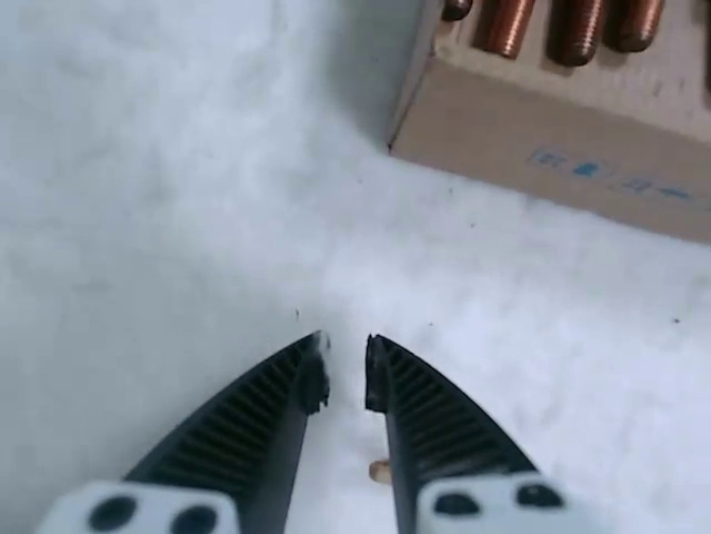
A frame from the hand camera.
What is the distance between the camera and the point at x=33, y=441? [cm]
Roughly 15.0 cm from the viewpoint.

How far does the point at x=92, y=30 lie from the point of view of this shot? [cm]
The depth is 15.8 cm.

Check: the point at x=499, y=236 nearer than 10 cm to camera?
no

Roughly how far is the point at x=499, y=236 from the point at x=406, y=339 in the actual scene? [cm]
4.7 cm

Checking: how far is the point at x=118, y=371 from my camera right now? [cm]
15.3 cm or so.

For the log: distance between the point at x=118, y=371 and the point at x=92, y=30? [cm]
Just about 10.7 cm.

